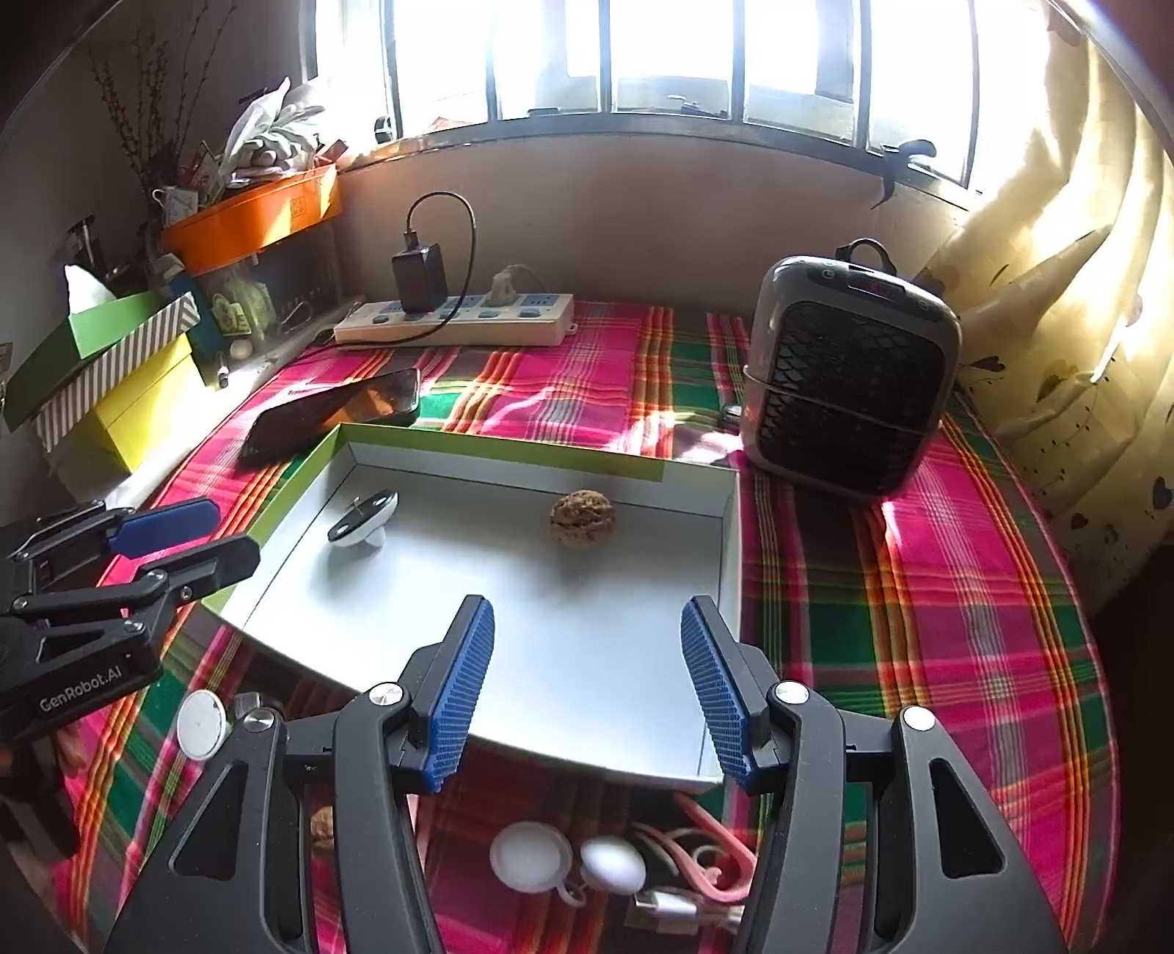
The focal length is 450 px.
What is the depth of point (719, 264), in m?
0.443
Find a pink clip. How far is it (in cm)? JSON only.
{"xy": [727, 846], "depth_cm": 11.4}
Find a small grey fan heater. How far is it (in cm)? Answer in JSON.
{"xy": [853, 352], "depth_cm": 19.0}
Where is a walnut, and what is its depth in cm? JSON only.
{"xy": [585, 514], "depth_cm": 21.3}
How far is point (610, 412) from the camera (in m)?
0.319
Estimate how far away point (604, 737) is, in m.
0.162
